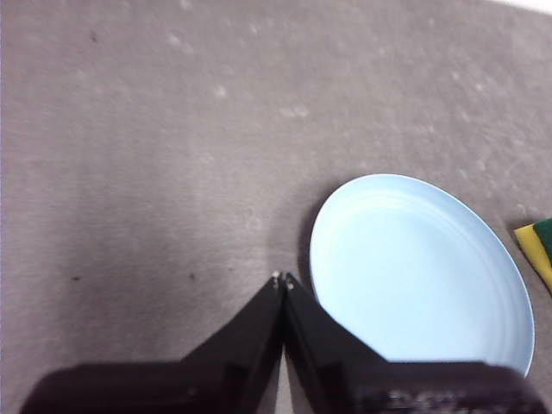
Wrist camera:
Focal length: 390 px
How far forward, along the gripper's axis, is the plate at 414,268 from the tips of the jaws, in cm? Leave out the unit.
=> 19.1
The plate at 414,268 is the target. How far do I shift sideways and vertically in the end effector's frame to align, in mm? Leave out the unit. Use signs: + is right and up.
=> 116, -100
